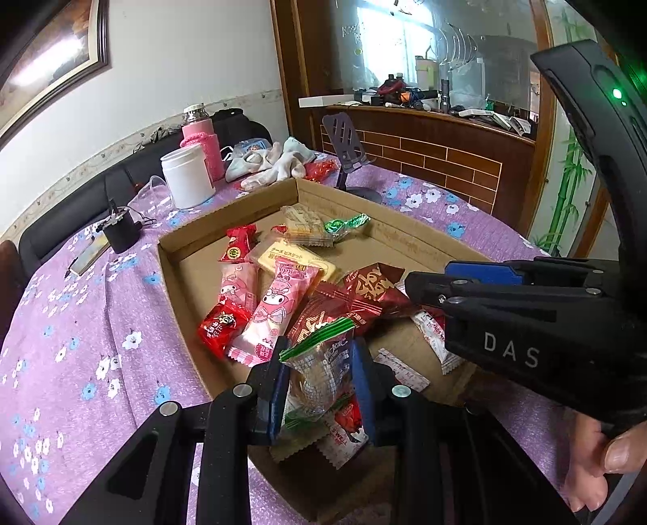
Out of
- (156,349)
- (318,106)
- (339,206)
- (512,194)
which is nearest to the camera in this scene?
(156,349)

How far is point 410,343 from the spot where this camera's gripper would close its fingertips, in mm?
71

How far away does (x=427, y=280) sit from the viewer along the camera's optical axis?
127 millimetres

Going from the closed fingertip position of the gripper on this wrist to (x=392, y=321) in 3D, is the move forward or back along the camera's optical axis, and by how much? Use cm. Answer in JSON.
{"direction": "forward", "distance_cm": 4.6}

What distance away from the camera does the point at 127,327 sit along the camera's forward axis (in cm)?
19.9

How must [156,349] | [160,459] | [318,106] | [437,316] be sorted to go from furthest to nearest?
1. [318,106]
2. [156,349]
3. [437,316]
4. [160,459]

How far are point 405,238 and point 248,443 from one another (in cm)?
21.8

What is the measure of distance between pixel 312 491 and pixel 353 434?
0.041 m

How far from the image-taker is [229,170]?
1.465ft

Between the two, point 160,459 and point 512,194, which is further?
point 512,194

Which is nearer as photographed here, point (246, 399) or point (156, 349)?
point (246, 399)

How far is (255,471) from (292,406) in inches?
2.07

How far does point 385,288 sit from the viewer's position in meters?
0.159

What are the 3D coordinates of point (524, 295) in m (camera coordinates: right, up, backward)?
(0.065, -0.005, -0.059)

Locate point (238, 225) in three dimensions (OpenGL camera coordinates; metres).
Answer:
(-0.105, 0.069, -0.304)

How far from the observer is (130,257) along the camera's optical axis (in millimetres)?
300

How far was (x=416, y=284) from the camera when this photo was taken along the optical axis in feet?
0.451

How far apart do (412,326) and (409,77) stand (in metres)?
1.179

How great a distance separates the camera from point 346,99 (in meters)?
1.063

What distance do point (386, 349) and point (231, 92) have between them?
1857 mm

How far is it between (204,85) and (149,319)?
1.727m

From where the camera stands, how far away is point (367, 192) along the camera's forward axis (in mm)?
355

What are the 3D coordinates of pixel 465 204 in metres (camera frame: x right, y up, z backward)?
(0.187, 0.096, -0.269)

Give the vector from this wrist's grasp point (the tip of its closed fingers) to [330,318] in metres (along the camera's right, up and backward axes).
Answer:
(0.007, 0.012, -0.011)

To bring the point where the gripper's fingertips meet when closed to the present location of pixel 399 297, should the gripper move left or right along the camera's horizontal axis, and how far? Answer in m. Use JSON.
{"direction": "right", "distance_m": 0.052}

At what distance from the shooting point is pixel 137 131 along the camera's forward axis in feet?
3.410

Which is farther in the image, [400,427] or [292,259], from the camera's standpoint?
[292,259]
